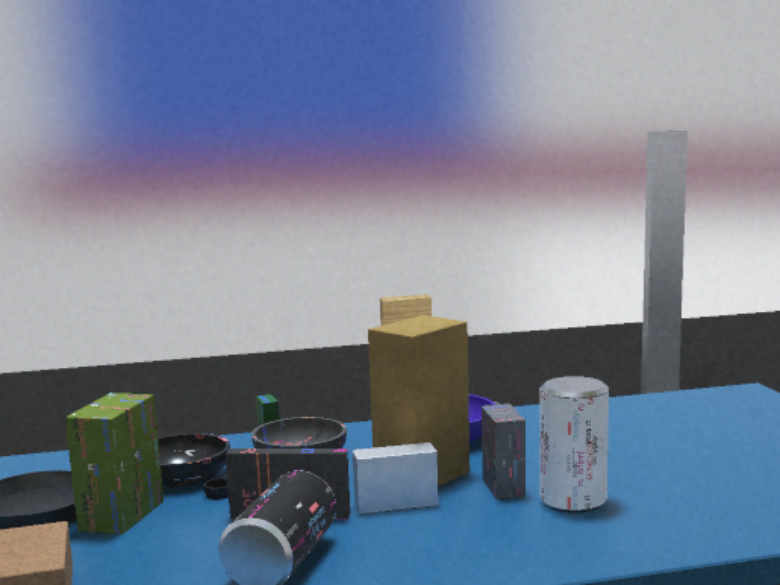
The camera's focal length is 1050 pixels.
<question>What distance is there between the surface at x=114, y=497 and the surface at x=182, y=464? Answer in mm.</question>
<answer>108 mm</answer>
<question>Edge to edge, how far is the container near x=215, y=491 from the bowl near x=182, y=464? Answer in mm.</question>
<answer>10 mm</answer>
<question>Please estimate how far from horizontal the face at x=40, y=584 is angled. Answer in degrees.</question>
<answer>90°</answer>
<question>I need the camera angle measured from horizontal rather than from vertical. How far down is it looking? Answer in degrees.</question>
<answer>10°</answer>
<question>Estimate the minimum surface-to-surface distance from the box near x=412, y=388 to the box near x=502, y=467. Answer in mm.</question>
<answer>25 mm</answer>
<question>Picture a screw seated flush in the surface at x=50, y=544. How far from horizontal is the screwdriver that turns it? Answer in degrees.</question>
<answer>90°</answer>
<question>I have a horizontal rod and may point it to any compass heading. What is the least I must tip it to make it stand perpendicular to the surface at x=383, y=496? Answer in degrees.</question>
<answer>0°</answer>
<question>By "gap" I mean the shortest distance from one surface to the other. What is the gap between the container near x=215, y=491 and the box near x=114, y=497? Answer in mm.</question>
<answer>41 mm</answer>
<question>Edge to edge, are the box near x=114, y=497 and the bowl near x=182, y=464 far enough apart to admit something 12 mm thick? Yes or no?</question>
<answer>Yes</answer>
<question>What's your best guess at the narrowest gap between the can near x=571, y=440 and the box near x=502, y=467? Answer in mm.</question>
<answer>16 mm</answer>
